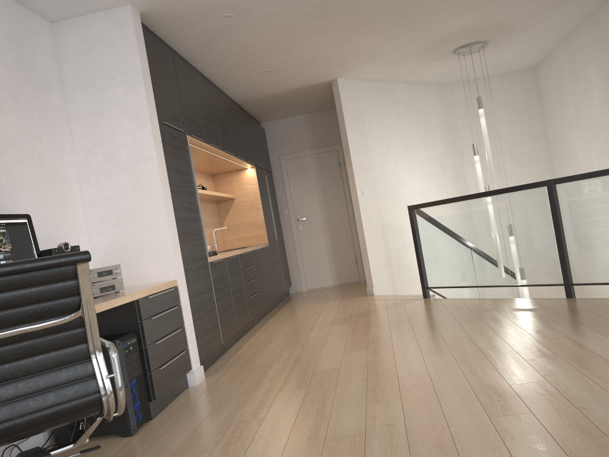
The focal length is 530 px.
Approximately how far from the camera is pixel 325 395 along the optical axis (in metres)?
2.97

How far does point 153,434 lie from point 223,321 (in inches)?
68.7

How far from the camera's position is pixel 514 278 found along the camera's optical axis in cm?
479

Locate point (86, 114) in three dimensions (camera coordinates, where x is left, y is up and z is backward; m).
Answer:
(1.55, 0.81, -3.74)

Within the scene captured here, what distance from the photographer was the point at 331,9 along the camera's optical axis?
4.38 m

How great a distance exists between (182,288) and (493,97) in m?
5.94

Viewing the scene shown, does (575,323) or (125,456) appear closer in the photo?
(125,456)

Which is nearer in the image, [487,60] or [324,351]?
[324,351]

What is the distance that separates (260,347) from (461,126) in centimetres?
496

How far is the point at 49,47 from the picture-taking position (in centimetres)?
368

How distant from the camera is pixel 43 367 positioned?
1716 millimetres

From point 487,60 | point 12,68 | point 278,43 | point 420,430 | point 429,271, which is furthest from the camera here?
point 487,60

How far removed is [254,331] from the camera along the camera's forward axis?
543 cm

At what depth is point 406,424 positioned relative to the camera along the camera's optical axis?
2.36 meters

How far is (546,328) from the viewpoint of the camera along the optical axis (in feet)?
11.7

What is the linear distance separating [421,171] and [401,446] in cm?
552

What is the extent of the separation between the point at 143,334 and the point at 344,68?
13.7 ft

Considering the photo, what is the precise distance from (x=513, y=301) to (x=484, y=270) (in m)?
0.45

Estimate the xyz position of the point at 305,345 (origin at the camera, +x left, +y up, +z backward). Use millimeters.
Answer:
(-12, -962, -4340)

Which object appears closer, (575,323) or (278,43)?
(575,323)

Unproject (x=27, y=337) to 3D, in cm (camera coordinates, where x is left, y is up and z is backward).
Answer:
(88, -34, -167)

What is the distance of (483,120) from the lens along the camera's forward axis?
19.6ft

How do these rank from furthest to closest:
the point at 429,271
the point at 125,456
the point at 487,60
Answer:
the point at 487,60 → the point at 429,271 → the point at 125,456
